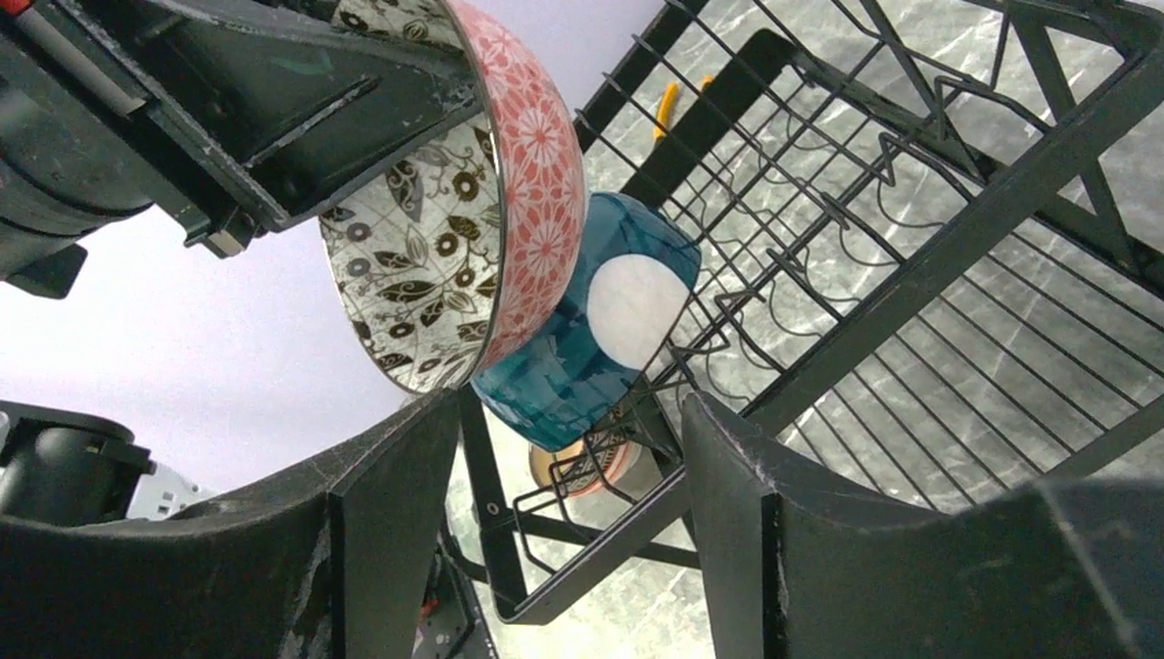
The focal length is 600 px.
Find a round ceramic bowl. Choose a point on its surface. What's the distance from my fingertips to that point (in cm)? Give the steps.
Where the fingertips would meet: at (569, 401), depth ~ 14.9 cm
Round ceramic bowl: at (555, 385), depth ~ 22.0 cm
Forward = object depth - fingertip depth = 22.0 - 14.9 = 7.1 cm
Right of the fingertips ~ -0.8 cm
Down from the fingertips ~ 0.3 cm
Total distance = sqrt(forward**2 + right**2 + down**2) = sqrt(7.1**2 + (-0.8)**2 + 0.3**2) = 7.2 cm
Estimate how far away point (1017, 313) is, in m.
0.36
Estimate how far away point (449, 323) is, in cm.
20.1
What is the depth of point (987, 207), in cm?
15.5
